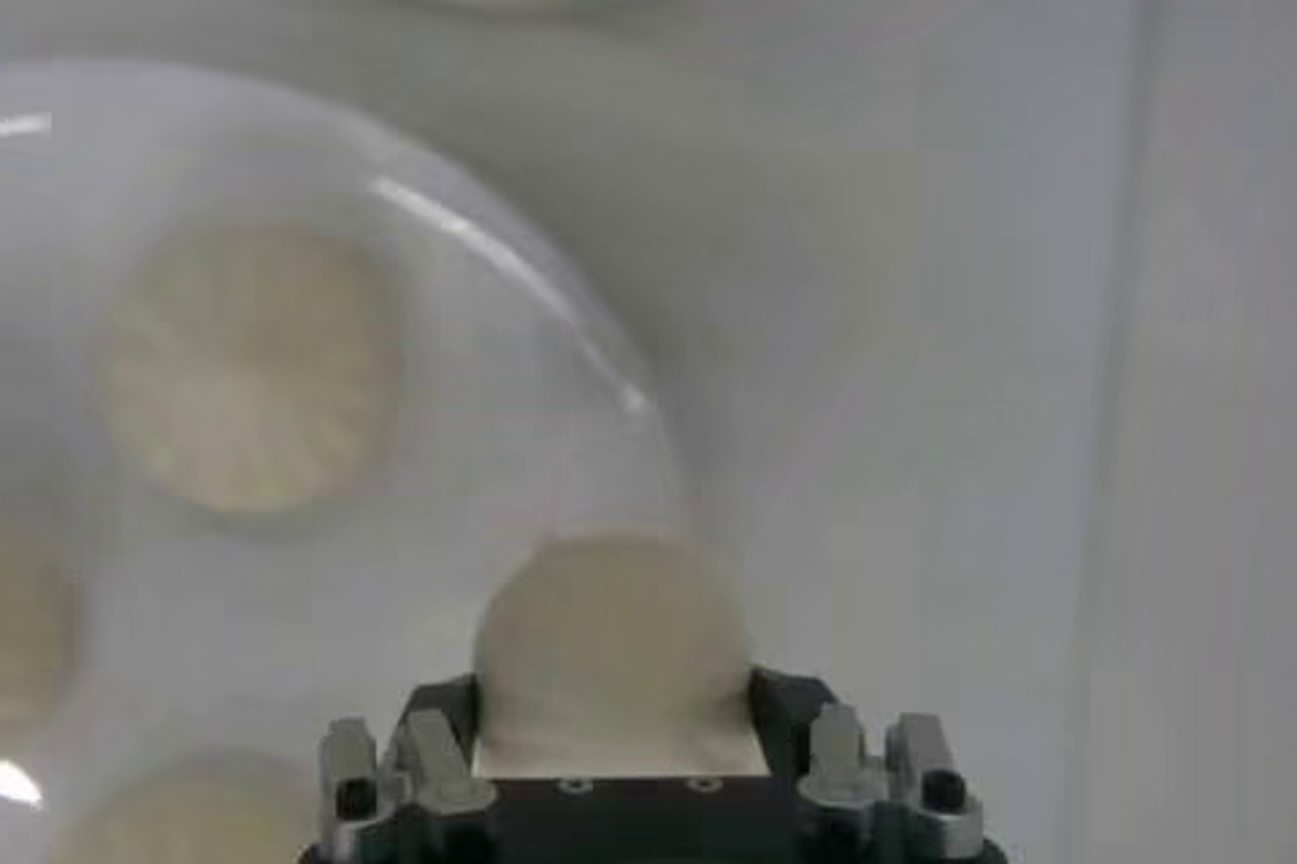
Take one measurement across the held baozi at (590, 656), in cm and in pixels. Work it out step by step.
Actual size ~ 6.9 cm
Edges: (476, 658), (749, 654)
Apparent size = sqrt((749 - 476)**2 + (658 - 654)**2) = 273 px
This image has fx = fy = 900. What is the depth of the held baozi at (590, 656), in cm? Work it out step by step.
Distance = focal length * actual size / apparent size = 900 * 6.9 / 273 = 22.7 cm
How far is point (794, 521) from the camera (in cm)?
33.6
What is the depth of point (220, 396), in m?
0.26
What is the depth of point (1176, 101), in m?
0.40
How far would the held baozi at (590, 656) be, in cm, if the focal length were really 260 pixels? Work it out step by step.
Distance = focal length * actual size / apparent size = 260 * 6.9 / 273 = 6.6 cm
